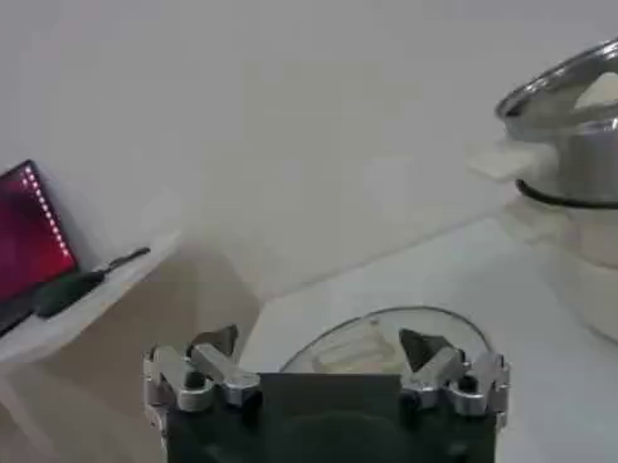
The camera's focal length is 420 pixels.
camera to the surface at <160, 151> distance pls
79.2 cm.
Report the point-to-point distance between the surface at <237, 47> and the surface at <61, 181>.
47.0 cm.
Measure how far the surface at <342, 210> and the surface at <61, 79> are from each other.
59.9 cm.
